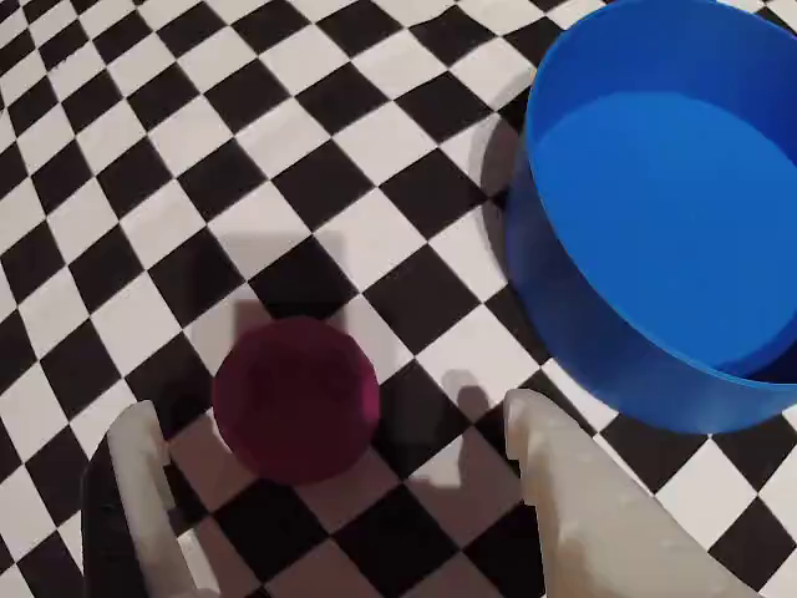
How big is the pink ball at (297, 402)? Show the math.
Real size: about 3.1 cm
Edges: (269, 324), (324, 477)
Size in pixels = sqrt((324 - 269)^2 + (477 - 324)^2) = 163 px
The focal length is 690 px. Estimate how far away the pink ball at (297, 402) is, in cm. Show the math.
Depth = focal length * real size / size in pixels = 690 * 3.1 / 163 = 13.1 cm
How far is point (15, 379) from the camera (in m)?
0.149
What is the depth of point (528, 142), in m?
0.127
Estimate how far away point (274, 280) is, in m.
0.161
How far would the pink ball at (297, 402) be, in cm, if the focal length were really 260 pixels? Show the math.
Depth = focal length * real size / size in pixels = 260 * 3.1 / 163 = 4.9 cm
